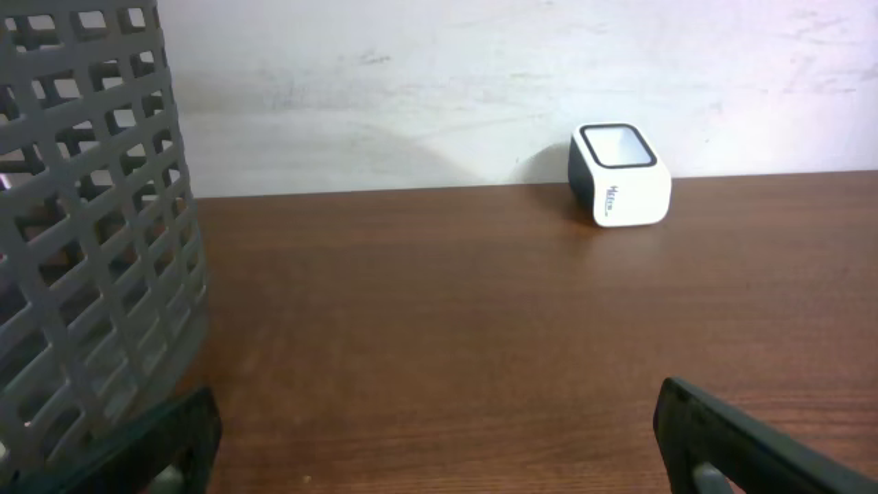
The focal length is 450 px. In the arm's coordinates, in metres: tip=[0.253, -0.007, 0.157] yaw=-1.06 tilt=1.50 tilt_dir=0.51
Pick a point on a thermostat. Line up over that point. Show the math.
Thermostat: pixel (618, 172)
Where the gripper would land: below the image
Offset right in the image ~ 0.191 m
Offset up in the image ~ 0.395 m
Image right, in the arm's axes = (cos(yaw), sin(yaw)) = (cos(-1.06), sin(-1.06)) = (0.489, -0.872)
Image up, in the arm's axes = (-sin(yaw), cos(yaw)) = (0.872, 0.489)
Move = offset right * image right + offset up * image up = 0.191 * (0.489, -0.872) + 0.395 * (0.872, 0.489) = (0.438, 0.027) m
Target = tip + move = (0.253, -0.007) + (0.438, 0.027) = (0.691, 0.020) m
Length of the move = sqrt(0.438**2 + 0.027**2) = 0.439 m
Lined up before the move (within 0.02 m)? 0.439 >= 0.02, so no
